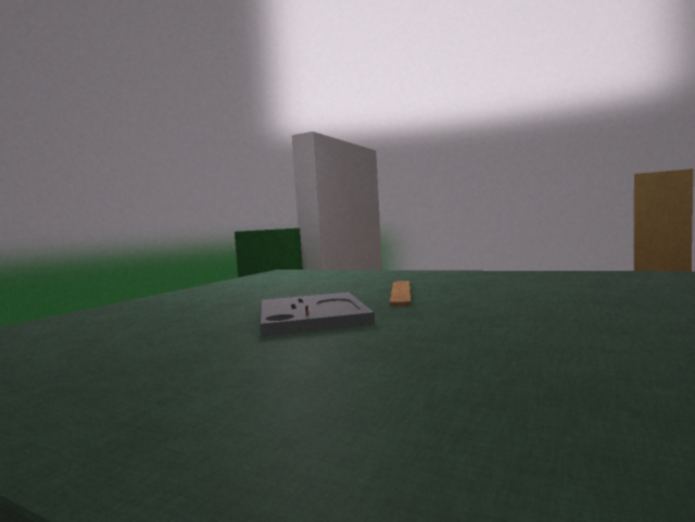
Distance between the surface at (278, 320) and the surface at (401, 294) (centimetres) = 23.8
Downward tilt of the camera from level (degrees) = 5
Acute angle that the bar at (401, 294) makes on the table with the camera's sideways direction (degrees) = 82
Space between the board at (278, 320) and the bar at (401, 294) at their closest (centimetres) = 5.0
